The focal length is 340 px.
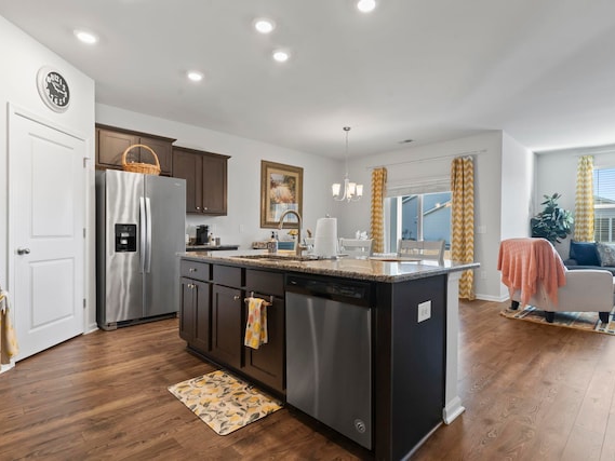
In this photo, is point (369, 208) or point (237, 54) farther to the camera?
point (369, 208)

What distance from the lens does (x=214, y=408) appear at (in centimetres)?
206

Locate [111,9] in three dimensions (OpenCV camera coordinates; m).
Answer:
(-1.40, -1.58, 2.40)

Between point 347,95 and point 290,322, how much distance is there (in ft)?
9.40

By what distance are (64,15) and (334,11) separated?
6.60ft

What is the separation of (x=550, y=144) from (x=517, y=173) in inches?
38.2

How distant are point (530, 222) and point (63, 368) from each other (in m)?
7.54

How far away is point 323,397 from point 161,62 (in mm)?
3165

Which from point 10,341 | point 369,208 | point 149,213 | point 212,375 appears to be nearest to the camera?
point 10,341

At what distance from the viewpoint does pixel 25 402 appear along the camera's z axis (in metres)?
2.11

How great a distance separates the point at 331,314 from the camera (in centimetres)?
173

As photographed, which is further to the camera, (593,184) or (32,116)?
(593,184)

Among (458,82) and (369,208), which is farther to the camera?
(369,208)

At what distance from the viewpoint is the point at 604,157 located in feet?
20.6

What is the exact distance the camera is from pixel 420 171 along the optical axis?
614 cm

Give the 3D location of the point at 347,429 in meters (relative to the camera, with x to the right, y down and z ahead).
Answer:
(0.20, 0.99, 1.68)

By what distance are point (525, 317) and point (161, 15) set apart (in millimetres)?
4928

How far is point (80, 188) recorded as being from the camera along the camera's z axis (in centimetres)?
342

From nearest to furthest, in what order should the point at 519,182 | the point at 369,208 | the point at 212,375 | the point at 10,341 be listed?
the point at 10,341, the point at 212,375, the point at 519,182, the point at 369,208

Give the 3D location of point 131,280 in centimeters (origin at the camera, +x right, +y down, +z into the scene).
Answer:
(-198, 56, 378)

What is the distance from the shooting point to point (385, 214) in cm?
677

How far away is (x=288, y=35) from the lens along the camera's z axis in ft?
8.82

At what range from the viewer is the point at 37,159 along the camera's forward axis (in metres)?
2.94
